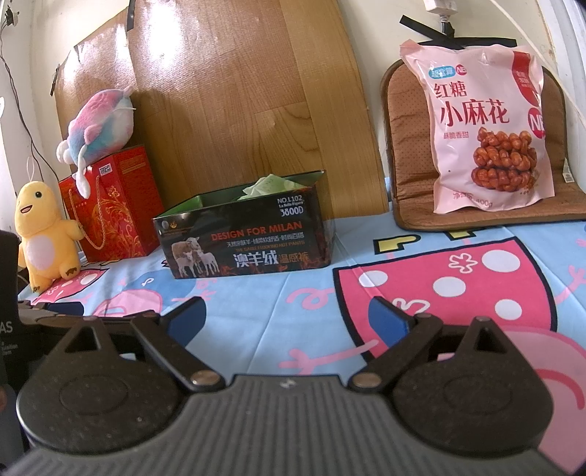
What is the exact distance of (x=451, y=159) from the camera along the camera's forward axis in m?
0.294

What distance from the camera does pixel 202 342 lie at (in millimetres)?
207

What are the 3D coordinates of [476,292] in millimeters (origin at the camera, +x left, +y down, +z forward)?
(-152, 46, 174)

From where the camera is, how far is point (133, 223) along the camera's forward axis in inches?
17.23

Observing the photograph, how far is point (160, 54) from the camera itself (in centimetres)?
40.0

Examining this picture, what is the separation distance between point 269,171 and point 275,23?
0.842ft

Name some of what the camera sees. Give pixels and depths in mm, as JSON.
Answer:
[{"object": "pink snack bag", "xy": [487, 128], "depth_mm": 248}, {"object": "brown cushion", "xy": [403, 153], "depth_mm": 384}]

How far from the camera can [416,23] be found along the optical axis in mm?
295

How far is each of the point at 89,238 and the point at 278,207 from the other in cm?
45.6

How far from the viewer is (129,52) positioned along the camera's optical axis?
16.10 inches

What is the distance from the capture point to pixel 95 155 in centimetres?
39.2

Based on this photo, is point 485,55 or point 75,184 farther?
point 75,184

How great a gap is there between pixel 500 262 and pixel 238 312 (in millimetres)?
249

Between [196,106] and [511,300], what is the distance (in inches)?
20.31

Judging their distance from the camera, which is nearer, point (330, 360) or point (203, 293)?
point (330, 360)

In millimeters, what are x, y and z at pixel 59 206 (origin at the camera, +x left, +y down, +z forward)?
(495, -62, 445)

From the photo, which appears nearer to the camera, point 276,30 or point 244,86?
point 276,30

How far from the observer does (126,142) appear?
444mm
